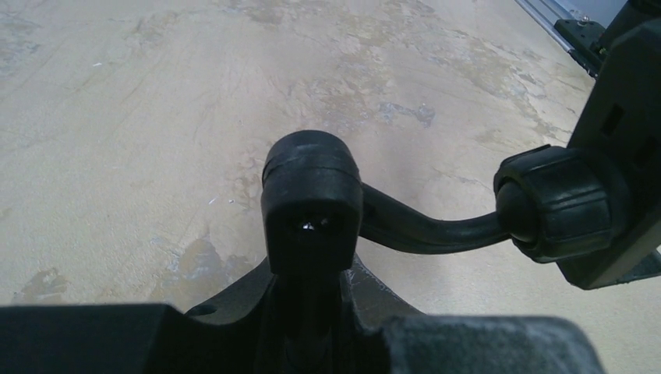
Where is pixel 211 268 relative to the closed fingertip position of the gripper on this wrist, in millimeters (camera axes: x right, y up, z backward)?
(-68, -23, -56)

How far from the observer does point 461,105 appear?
34.4cm

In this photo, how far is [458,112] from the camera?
1.099 ft

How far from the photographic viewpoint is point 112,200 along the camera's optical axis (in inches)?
8.90

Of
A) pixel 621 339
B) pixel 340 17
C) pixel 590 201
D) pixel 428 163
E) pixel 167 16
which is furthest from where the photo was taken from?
pixel 340 17

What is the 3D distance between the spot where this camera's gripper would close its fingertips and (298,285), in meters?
0.058

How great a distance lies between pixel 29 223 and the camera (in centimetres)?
20.9

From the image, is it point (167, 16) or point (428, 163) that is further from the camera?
point (167, 16)

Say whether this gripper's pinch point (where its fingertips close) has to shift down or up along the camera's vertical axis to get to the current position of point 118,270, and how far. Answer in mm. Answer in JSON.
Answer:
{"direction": "down", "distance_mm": 23}

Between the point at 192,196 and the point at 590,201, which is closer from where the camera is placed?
the point at 590,201

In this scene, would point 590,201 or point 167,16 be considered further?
point 167,16

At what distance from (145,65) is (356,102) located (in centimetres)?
21.0

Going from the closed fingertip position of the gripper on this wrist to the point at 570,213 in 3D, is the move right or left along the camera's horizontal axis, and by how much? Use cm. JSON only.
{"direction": "right", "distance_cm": 7.1}

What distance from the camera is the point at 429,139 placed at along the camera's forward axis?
0.304 meters

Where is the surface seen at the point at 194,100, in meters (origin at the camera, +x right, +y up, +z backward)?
(-0.127, 0.081, -0.301)

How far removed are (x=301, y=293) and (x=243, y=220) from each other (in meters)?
0.146

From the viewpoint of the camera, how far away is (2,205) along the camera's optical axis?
21.5cm

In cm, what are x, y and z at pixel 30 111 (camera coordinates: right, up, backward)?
(-24.8, 6.4, -26.9)

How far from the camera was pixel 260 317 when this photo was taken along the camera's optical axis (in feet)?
0.271

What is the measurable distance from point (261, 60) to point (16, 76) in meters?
0.215

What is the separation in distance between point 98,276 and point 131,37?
0.280 m

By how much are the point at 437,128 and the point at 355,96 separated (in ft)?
0.282

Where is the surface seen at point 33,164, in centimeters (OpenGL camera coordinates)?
(-21.6, 1.8, -23.7)

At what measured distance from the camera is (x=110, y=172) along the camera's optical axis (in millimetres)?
240

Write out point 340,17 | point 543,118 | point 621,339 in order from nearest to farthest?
point 621,339, point 543,118, point 340,17

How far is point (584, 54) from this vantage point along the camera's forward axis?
1.441 feet

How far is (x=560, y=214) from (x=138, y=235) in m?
0.225
